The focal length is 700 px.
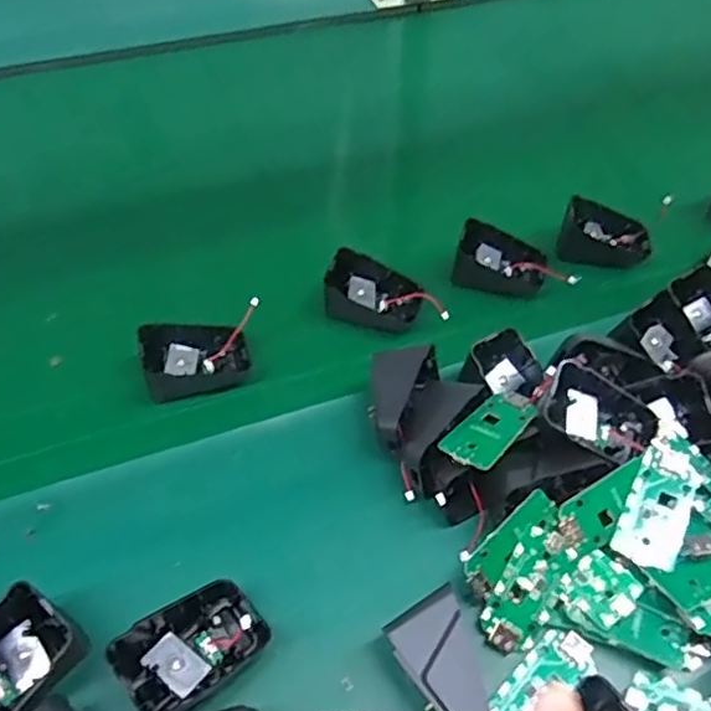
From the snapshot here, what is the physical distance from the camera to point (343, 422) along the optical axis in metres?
0.43

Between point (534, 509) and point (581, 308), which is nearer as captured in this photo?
point (534, 509)

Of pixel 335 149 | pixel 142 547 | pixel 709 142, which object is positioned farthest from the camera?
pixel 335 149

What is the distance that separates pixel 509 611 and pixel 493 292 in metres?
0.24

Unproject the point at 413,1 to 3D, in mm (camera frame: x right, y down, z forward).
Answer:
(70, -423, 840)

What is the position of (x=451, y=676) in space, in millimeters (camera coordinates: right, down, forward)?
(43, 146, 321)

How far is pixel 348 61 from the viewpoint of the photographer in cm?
86.8

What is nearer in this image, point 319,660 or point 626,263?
point 319,660

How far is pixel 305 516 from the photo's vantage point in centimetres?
40.4

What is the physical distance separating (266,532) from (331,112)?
2.134ft

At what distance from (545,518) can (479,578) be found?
49 mm

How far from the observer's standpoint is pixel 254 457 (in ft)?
1.40

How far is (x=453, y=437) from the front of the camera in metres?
0.39

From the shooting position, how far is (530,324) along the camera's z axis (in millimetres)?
530

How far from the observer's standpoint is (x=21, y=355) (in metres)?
0.60

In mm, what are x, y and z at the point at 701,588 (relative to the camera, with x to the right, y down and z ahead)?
(177, 119, 361)

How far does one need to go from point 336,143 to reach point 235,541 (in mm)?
653

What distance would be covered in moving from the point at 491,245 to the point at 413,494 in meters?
0.22

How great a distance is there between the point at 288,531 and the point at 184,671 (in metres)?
0.09

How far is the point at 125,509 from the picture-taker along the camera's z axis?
1.324 ft

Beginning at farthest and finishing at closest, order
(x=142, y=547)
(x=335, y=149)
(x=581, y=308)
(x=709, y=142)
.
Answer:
1. (x=335, y=149)
2. (x=709, y=142)
3. (x=581, y=308)
4. (x=142, y=547)

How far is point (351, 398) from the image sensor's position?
1.463 feet

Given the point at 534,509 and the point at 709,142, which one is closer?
the point at 534,509
